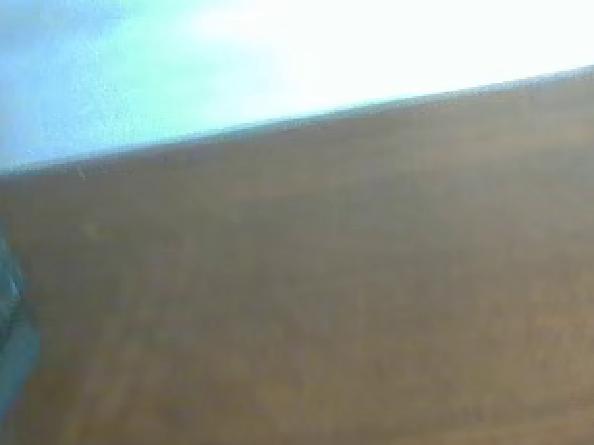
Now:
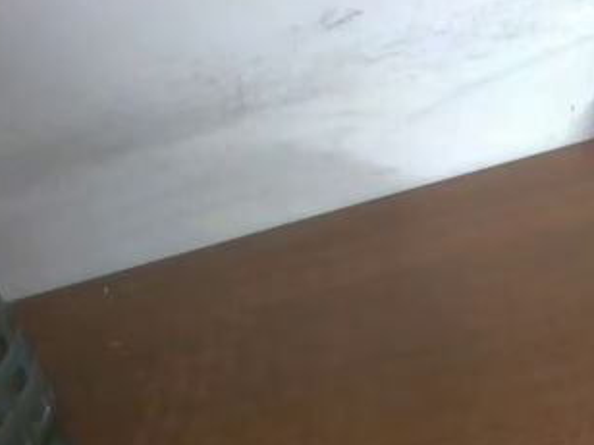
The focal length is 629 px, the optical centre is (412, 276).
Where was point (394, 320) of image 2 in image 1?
[387, 229]
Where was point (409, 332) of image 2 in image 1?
[403, 242]
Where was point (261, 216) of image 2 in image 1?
[252, 110]
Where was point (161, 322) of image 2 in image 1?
[140, 211]
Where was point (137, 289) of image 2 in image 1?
[116, 175]
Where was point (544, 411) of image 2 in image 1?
[540, 333]
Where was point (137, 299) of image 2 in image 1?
[116, 185]
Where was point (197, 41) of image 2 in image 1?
out of view
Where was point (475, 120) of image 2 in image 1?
[489, 27]
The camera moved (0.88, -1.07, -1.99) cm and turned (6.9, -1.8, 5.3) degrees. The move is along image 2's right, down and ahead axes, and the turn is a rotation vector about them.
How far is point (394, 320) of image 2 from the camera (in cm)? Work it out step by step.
In image 1: (387, 229)
Lens distortion: small
Without the rotation = (387, 229) rotated by (-6.9, 1.8, -5.3) degrees = (406, 306)
Parallax in y = 306 - 320 = -14 px
Pixels from centre = 306 - 276 = 30 px
Depth = (focal length * move down - pixels from centre * move ahead) / parallax = (629 * (-1.07) - 30 * (-1.99)) / (-14) = (-673.03 - (-59.7)) / (-14) = -613.33 / (-14) = 43.8 cm
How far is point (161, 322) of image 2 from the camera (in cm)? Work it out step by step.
In image 1: (140, 211)
Lens distortion: small
Without the rotation = (140, 211) rotated by (-6.9, 1.8, -5.3) degrees = (163, 311)
Parallax in y = 311 - 322 = -11 px
Pixels from centre = 311 - 276 = 35 px
Depth = (focal length * move down - pixels from centre * move ahead) / parallax = (629 * (-1.07) - 35 * (-1.99)) / (-11) = (-673.03 - (-69.65)) / (-11) = -603.38 / (-11) = 54.9 cm
